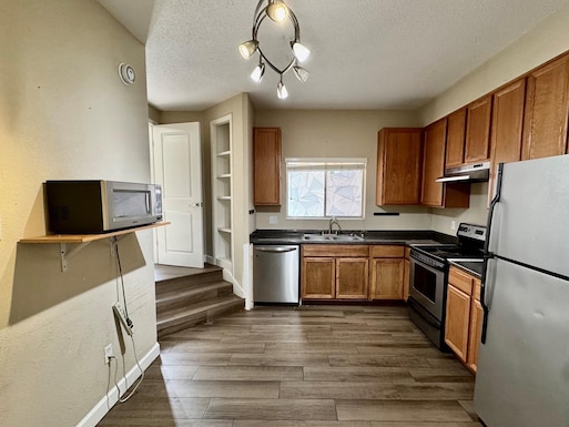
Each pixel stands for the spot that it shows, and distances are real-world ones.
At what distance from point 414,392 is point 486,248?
1203mm

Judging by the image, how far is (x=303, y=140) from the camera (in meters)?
4.22

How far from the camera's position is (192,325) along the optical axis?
3.21 m

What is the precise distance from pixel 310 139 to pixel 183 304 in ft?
9.15

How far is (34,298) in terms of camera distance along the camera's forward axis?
4.75 feet

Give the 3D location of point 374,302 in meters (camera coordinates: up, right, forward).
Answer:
(-1.20, 1.21, 3.74)

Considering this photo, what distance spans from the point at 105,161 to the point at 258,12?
140 centimetres

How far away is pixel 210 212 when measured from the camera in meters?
4.38

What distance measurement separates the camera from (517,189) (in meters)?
1.53

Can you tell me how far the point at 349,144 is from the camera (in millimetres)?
4214

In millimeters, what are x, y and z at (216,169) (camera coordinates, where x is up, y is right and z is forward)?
(625, -962, 4188)

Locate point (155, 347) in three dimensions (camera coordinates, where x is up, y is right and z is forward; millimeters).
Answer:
(-1221, -1156, 2593)

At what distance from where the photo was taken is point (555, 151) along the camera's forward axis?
5.92ft

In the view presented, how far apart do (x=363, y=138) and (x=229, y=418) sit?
372 centimetres

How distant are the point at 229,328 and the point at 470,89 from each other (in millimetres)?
3559

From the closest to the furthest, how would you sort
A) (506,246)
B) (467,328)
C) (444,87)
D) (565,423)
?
1. (565,423)
2. (506,246)
3. (467,328)
4. (444,87)

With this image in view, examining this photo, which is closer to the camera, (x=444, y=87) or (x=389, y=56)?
(x=389, y=56)

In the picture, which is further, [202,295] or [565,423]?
[202,295]

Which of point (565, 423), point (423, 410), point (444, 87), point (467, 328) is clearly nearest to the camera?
point (565, 423)

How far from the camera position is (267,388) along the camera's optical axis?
2.15 metres

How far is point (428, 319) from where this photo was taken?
285 cm

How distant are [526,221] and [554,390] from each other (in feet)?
2.67

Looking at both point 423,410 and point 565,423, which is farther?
point 423,410
